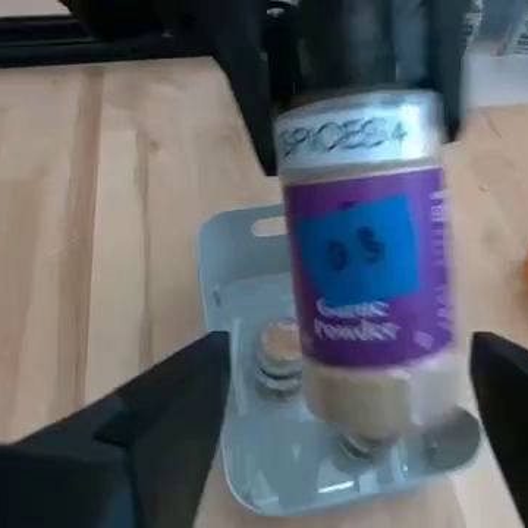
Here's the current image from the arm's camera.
Planning a pinch grasp: is the white-lidded jar seen at <358, 140> narrower than the 18mm finger gap? True or false?
False
Before I go further, how long is the white-lidded jar seen at <358, 140> in mm?
88mm
i need the depth for the white-lidded jar seen at <358, 140>
(in mm)
115mm
